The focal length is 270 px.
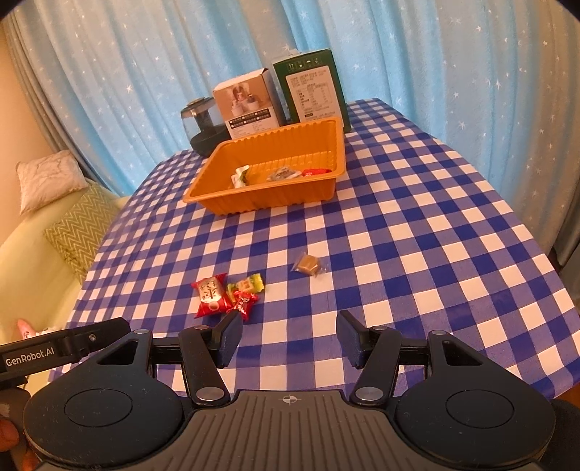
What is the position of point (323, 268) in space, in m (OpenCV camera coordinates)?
(0.041, 0.022, 0.332)

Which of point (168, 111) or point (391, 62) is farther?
point (168, 111)

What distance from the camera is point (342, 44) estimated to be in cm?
63.4

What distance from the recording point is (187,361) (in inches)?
2.77

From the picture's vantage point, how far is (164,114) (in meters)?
0.98

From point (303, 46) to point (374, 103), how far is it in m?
0.32

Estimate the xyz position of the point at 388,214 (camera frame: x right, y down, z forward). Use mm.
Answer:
(138, -50, 362)

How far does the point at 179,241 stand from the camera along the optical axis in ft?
1.54

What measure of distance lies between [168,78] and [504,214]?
1.15 meters

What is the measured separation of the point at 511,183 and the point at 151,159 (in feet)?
5.54

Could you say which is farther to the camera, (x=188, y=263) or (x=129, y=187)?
(x=129, y=187)

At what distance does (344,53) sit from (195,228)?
0.68m

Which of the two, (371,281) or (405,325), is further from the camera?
(371,281)

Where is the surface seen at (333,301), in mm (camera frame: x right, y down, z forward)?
(48, 57, 294)

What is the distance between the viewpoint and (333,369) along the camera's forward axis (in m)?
0.24

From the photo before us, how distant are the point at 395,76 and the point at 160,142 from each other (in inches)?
40.14

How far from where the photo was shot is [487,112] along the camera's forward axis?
637 millimetres

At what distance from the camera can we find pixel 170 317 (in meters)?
0.35

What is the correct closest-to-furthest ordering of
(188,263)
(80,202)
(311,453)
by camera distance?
(311,453) → (188,263) → (80,202)

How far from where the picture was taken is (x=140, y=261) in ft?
1.52

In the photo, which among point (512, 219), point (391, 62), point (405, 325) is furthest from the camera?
point (391, 62)

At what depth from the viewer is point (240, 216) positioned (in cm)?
46.2

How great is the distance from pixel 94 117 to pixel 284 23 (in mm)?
1077
